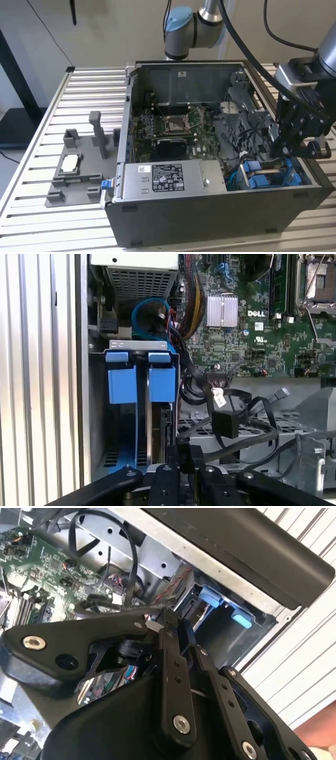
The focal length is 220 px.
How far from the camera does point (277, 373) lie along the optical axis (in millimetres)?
334

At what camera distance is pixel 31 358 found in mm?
307

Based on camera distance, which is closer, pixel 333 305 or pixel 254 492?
pixel 254 492

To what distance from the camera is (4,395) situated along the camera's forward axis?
0.995 feet

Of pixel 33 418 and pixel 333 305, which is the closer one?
pixel 33 418

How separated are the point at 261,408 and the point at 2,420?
1.214 feet

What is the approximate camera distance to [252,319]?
322 mm

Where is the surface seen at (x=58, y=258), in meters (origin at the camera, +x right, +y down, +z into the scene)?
(-0.151, -0.168, 0.307)

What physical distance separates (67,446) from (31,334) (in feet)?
0.54

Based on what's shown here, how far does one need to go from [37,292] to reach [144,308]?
172mm

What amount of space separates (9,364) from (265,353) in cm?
36.1

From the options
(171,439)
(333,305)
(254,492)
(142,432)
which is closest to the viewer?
(254,492)

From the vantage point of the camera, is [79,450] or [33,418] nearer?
[79,450]

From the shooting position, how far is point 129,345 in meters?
0.17

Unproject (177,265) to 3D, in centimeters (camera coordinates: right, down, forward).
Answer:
(0.7, -8.3, 16.3)

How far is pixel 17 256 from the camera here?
29.8cm

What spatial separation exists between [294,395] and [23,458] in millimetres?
417

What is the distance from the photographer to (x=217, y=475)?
110 mm

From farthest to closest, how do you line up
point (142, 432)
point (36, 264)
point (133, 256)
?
point (36, 264) > point (142, 432) > point (133, 256)

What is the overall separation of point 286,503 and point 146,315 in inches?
8.71

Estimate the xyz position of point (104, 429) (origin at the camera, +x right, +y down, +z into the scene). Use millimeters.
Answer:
(-69, 54, 240)

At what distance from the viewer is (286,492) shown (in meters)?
0.09

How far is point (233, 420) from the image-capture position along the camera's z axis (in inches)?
4.90
